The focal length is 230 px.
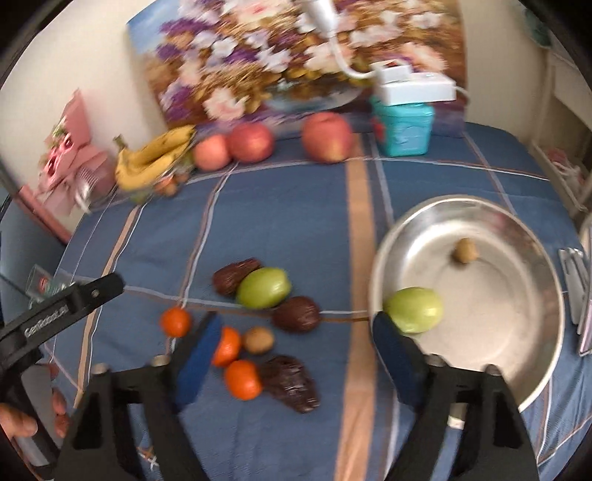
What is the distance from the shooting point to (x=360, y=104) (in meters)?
0.298

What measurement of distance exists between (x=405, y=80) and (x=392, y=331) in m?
0.288

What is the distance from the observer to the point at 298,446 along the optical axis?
0.140 metres

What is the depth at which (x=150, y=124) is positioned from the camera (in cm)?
41.5

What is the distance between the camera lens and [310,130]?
0.885ft

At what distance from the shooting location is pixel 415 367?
64 mm

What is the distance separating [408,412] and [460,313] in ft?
0.331

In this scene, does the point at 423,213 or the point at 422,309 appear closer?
the point at 422,309

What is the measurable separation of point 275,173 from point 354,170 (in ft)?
0.368

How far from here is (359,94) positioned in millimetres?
284

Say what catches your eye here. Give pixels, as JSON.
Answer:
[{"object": "metal bowl", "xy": [518, 229]}]

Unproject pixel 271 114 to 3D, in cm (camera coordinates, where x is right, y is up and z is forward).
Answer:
(-4.1, 24.0, 33.6)

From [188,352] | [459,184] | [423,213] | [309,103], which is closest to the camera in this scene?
[188,352]

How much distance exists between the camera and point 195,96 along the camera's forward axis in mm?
312

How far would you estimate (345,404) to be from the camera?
15.4 centimetres

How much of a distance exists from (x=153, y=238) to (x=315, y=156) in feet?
0.913

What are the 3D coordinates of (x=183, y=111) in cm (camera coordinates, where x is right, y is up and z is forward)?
(-21.4, 27.4, 33.5)

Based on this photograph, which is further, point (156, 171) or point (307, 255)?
point (156, 171)
